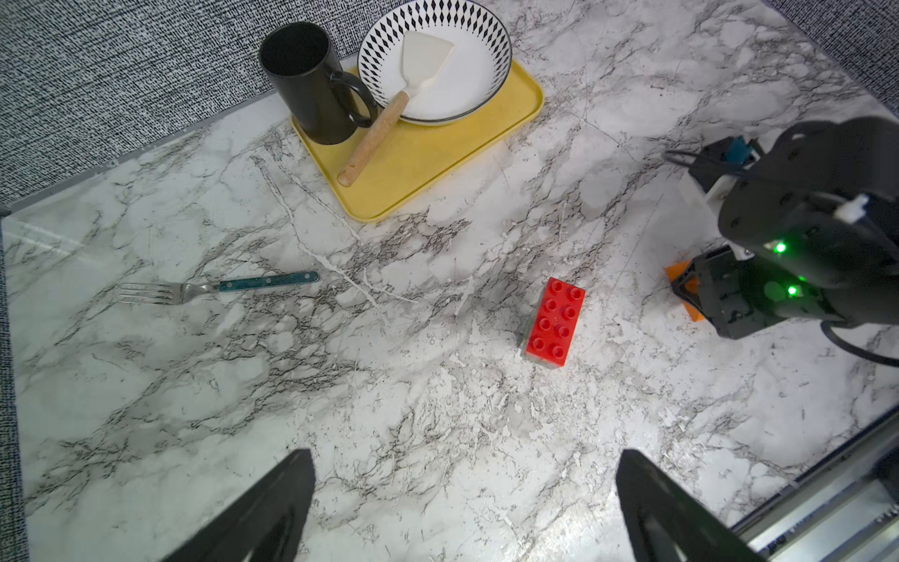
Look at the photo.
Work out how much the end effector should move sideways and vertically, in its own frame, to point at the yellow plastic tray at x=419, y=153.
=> It's 51 mm left and 49 mm up.
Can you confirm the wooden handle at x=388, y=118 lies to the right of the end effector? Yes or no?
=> no
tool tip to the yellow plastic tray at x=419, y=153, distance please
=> Estimated at 382 mm.
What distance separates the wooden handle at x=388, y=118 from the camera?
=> Estimated at 343 mm.
